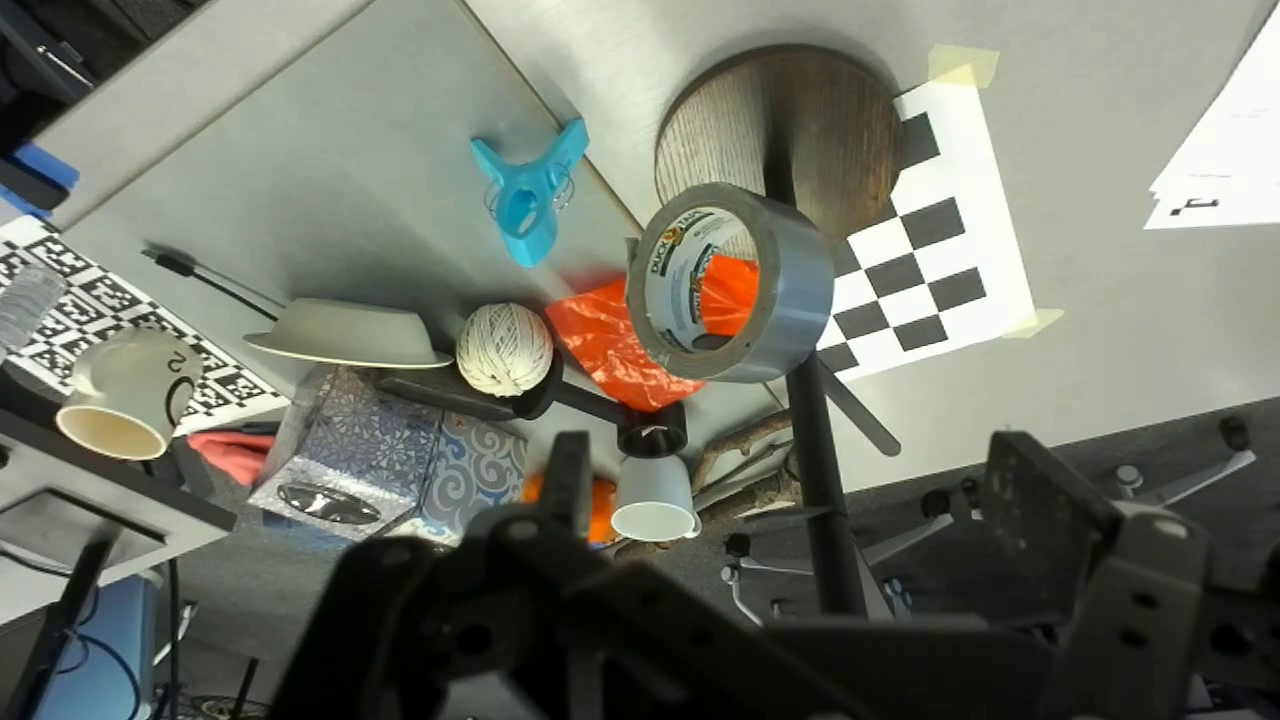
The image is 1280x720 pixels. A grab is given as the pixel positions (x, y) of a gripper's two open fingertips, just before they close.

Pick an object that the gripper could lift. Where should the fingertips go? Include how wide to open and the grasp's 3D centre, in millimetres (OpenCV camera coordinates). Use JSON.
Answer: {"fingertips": [[482, 232], [578, 213]], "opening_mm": 65, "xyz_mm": [-72, -87, 464]}

